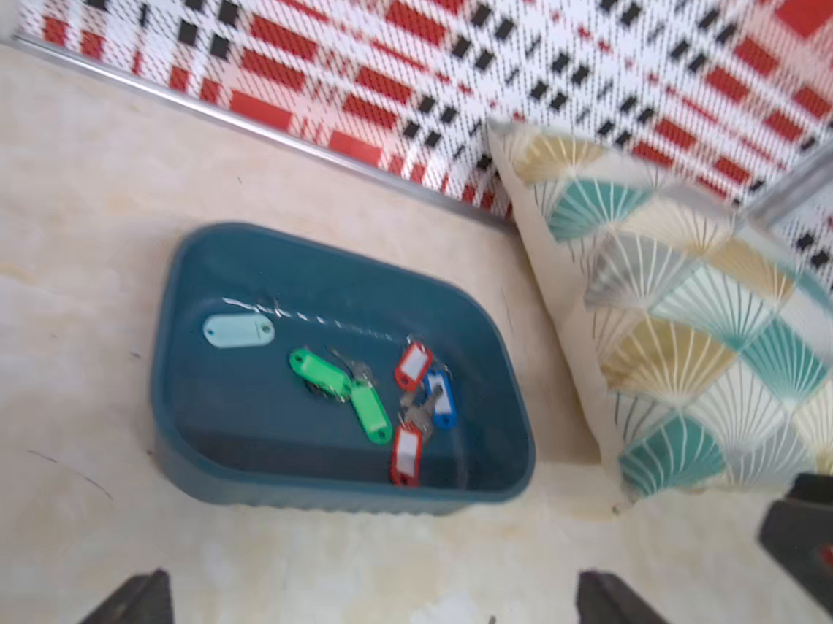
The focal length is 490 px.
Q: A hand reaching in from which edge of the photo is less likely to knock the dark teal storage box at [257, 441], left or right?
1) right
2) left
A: 1) right
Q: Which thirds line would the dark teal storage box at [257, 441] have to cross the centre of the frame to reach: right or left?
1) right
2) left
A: 1) right
